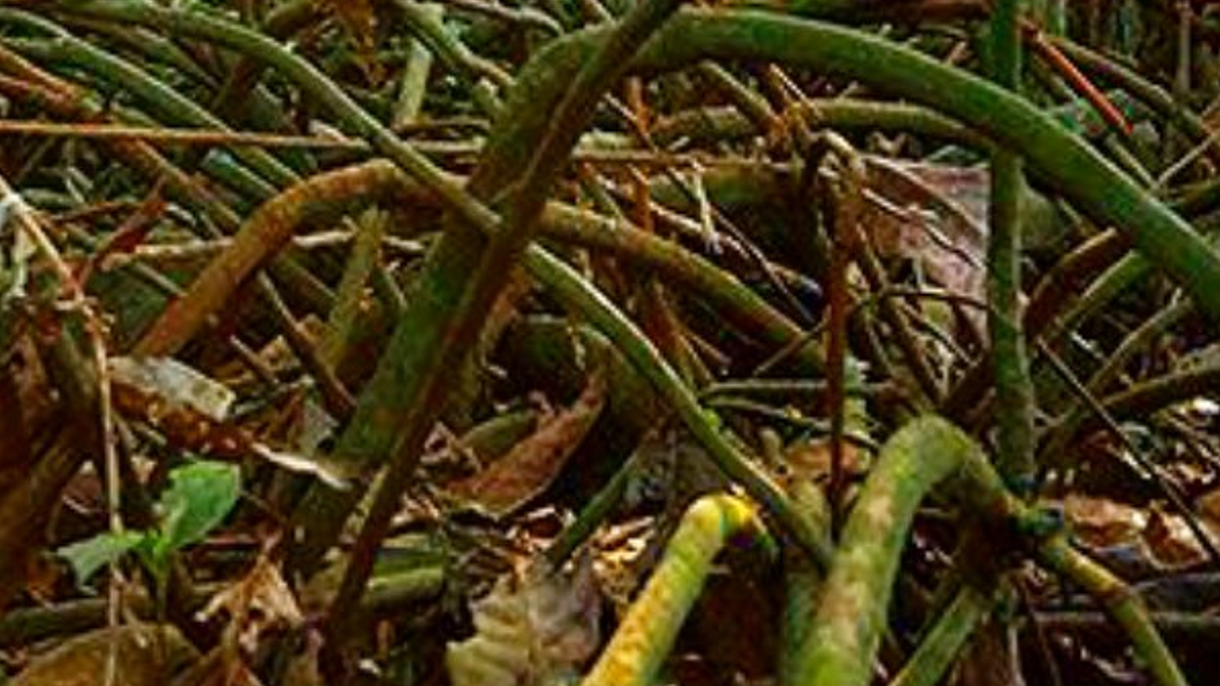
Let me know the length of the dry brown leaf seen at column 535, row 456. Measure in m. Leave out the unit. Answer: 0.13
